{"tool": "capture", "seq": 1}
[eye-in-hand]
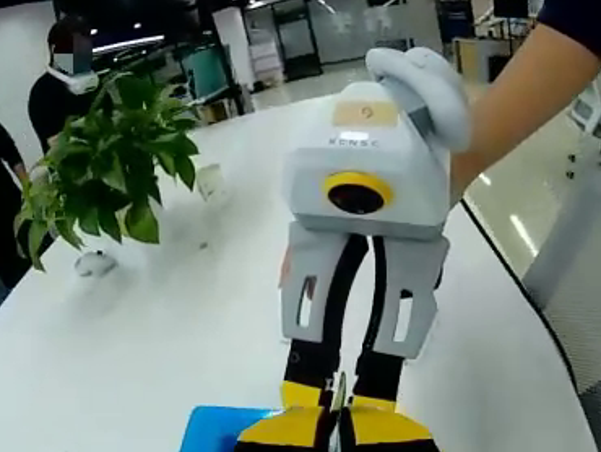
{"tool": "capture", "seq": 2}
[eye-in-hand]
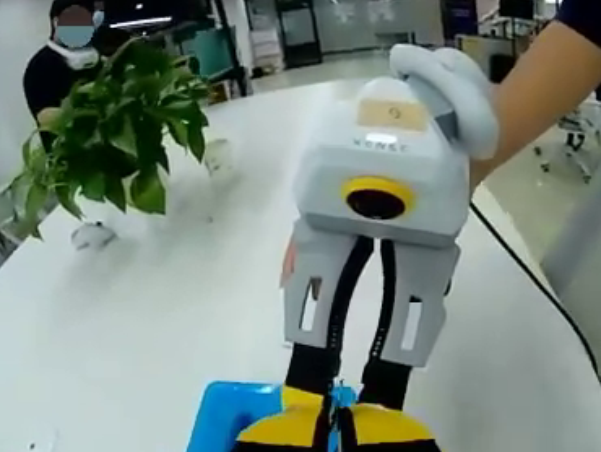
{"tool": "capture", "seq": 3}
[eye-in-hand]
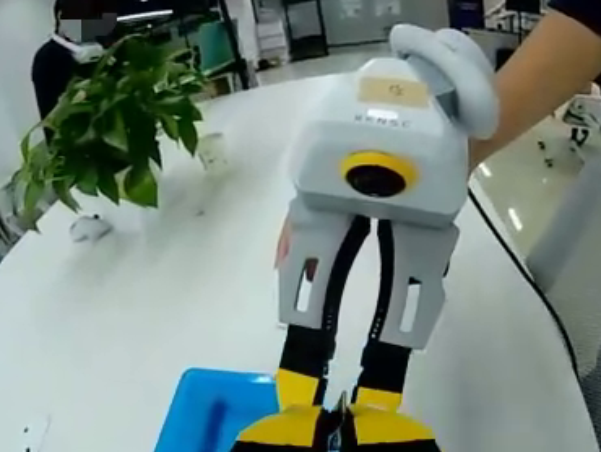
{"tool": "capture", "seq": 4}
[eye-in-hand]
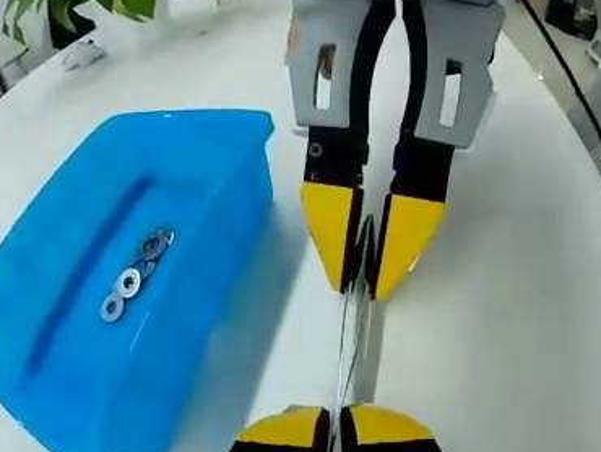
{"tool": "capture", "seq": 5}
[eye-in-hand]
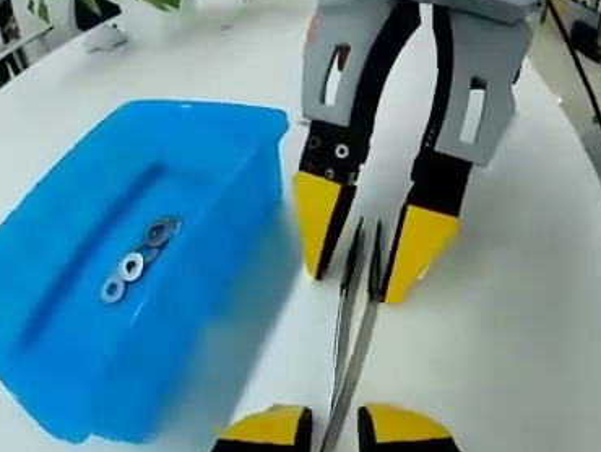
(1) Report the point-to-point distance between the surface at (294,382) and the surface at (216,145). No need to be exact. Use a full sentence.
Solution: Taking depth into account, the surface at (294,382) and the surface at (216,145) are 5 inches apart.
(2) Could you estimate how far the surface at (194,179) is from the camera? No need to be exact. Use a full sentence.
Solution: The estimated depth of the surface at (194,179) from the camera is 8 inches.
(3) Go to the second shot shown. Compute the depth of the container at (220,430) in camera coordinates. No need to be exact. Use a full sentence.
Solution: The container at (220,430) appears at a camera distance of 10 inches.
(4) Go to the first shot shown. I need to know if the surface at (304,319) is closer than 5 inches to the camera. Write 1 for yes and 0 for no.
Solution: 0
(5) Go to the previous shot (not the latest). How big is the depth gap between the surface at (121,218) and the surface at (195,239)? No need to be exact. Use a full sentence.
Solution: The extra depth of the surface at (121,218) over the surface at (195,239) is 3 inches.
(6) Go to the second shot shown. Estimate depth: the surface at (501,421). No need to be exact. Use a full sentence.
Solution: The camera sees the surface at (501,421) at a depth of 8 inches.
